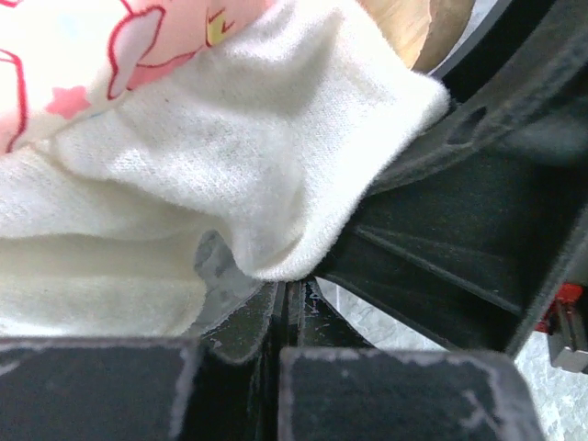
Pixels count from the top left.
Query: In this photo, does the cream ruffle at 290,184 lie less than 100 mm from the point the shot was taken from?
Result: yes
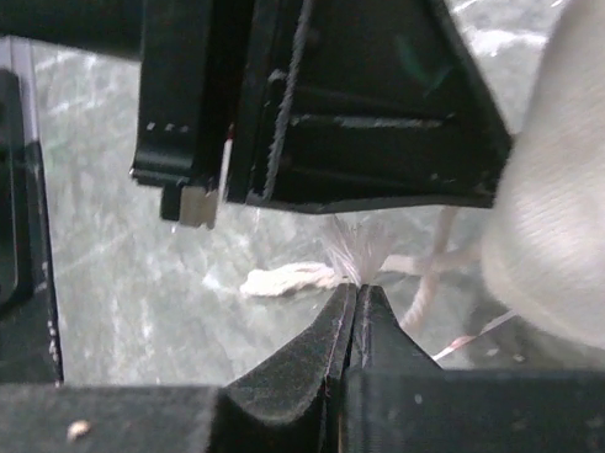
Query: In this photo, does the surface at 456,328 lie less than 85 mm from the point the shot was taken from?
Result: no
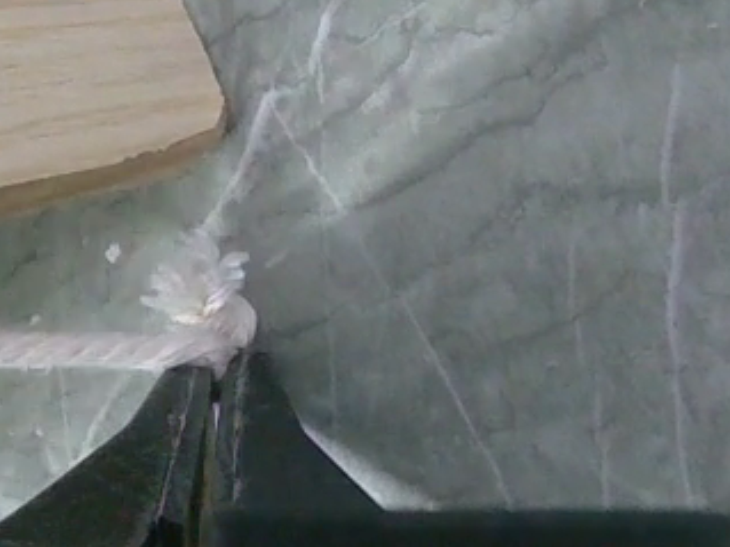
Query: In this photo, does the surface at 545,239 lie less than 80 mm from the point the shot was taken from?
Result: no
